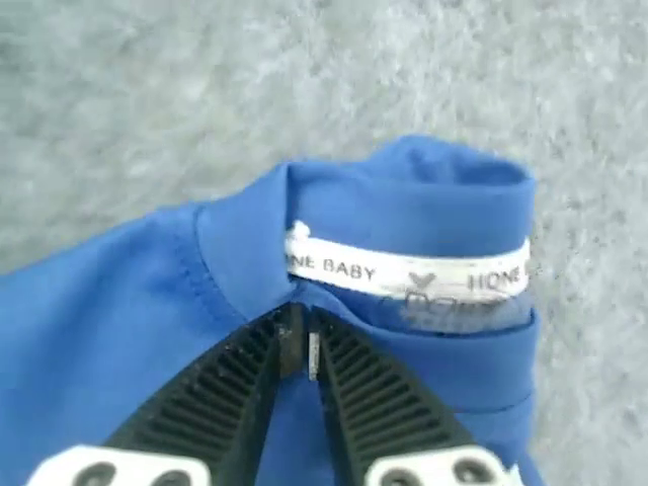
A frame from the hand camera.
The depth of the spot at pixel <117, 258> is eleven centimetres.
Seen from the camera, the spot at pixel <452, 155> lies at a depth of twelve centimetres.
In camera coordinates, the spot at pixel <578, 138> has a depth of fifteen centimetres.
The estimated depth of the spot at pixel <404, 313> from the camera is twelve centimetres.
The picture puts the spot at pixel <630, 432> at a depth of sixteen centimetres.
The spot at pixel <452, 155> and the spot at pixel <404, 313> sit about four centimetres from each other.
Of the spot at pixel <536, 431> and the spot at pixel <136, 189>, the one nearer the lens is the spot at pixel <136, 189>.
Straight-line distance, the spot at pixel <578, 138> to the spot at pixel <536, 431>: ten centimetres.
